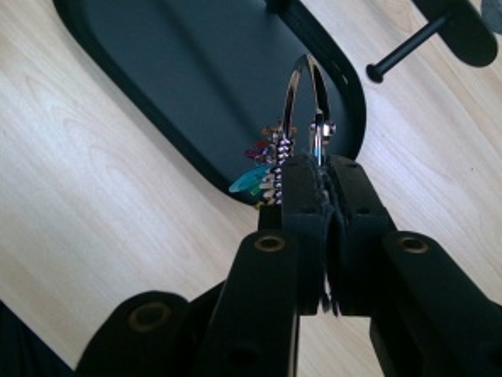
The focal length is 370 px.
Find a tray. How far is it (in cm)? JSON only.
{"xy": [141, 61], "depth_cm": 31.7}
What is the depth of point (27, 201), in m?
0.310
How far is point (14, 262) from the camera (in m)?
0.310
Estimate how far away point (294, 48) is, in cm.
33.1
